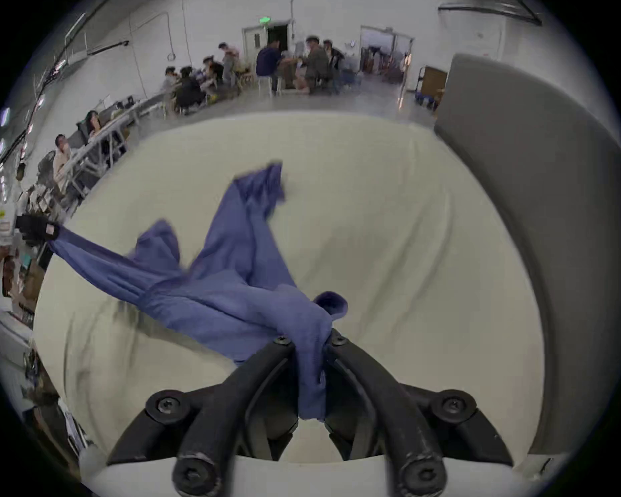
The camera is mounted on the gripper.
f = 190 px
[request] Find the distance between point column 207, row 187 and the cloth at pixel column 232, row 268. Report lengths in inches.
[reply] 11.4 in
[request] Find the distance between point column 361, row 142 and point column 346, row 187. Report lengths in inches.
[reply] 11.3 in
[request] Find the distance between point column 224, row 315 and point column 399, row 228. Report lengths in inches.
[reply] 13.8 in
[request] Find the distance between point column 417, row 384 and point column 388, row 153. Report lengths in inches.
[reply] 24.5 in
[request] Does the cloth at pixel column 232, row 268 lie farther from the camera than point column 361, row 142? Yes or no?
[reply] no
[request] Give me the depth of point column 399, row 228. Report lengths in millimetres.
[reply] 363 mm
